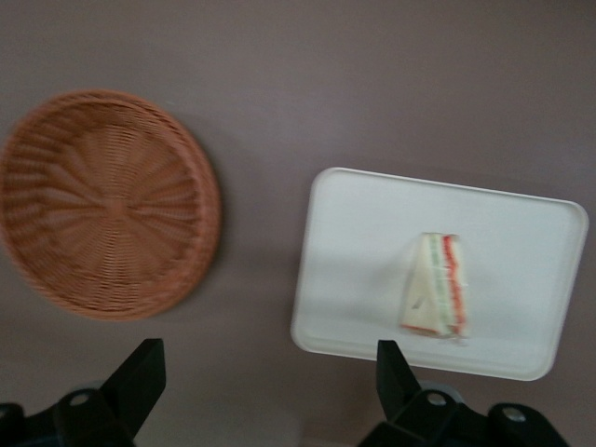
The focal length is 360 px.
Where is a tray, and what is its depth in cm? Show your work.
Location: (521, 234)
Opposite edges: (302, 256), (570, 296)
Size in pixels = √((570 − 302)² + (296 − 256)²) = 271 px
Actual size ≈ 38.6 cm
Distance from the camera = focal length × actual size ÷ size in pixels = 360 × 38.6 ÷ 271 = 51.3 cm
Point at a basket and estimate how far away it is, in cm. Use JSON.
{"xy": [102, 201], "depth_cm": 49.5}
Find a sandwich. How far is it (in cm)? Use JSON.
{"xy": [439, 297], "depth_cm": 44.4}
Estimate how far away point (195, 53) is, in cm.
47.8
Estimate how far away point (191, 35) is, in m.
0.475
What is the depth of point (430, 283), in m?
0.460
